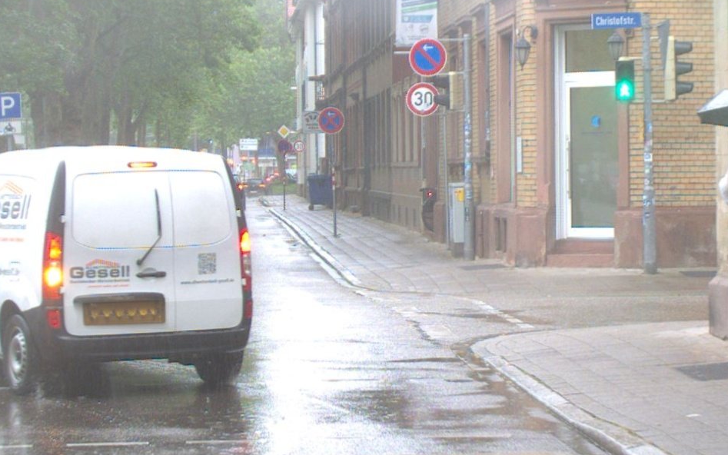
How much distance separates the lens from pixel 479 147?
48.9 metres

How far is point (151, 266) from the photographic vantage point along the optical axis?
18.8 meters

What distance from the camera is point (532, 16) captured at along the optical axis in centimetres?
3857

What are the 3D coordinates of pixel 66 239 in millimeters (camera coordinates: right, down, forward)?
(-2135, 87, 18847)

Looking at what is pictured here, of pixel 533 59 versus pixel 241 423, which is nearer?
pixel 241 423

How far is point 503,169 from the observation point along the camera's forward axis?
143ft

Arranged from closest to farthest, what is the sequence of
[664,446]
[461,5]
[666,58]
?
[664,446], [666,58], [461,5]

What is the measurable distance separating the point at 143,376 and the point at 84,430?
0.57 m

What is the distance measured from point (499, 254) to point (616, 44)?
12.9ft

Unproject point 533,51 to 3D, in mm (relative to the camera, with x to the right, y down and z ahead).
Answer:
(2580, -2669, 40187)

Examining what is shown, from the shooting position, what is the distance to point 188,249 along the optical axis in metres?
18.9

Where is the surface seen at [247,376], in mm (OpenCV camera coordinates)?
(-860, 1094, 19398)

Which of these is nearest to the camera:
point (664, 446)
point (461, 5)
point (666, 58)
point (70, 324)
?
point (664, 446)

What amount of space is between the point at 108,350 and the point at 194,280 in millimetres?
820

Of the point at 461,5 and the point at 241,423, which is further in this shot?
the point at 461,5

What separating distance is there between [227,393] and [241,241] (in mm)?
1121

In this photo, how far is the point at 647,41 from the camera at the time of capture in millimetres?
36005

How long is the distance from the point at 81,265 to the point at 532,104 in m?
22.1

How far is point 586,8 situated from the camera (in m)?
36.6

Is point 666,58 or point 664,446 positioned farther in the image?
point 666,58

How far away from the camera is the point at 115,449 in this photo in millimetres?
18732

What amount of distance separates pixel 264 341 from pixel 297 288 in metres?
0.59

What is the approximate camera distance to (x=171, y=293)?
1887 cm
